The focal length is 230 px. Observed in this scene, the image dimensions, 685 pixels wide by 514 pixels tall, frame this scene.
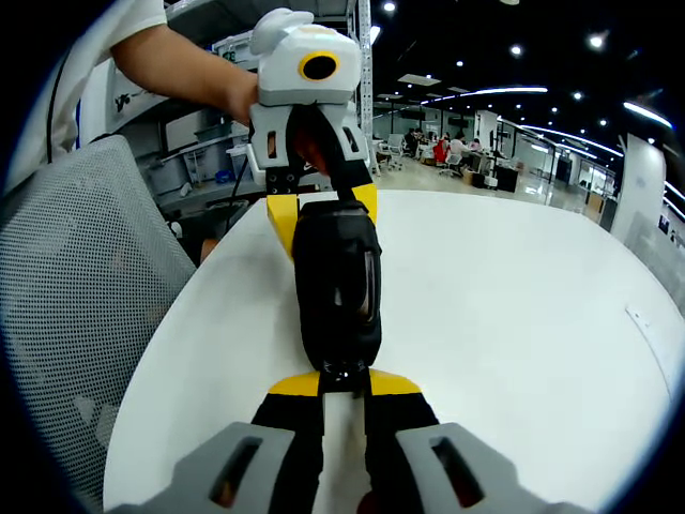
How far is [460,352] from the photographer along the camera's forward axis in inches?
5.20

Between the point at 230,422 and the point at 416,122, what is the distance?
6533 millimetres

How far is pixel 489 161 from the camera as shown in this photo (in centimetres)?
344.9

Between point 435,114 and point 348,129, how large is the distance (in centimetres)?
651.3

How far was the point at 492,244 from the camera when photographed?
263 mm

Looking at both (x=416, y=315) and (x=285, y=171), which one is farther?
(x=416, y=315)

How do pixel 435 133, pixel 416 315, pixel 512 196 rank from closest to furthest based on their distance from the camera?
pixel 416 315 → pixel 512 196 → pixel 435 133

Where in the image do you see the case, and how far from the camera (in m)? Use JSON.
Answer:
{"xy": [338, 284], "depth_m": 0.103}

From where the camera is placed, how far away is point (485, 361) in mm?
123

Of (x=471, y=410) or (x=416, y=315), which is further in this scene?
(x=416, y=315)

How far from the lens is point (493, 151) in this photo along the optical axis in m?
3.595

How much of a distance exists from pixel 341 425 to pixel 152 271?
22.4 cm

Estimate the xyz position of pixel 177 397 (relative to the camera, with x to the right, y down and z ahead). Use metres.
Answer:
(-0.111, 0.087, 0.097)

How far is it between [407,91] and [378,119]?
120.9 cm

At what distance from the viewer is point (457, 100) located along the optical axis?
4379mm

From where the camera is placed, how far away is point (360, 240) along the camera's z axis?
0.105 m

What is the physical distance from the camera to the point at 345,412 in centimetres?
10.4

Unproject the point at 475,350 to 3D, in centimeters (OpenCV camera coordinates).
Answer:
(9.0, 6.0, 13.2)
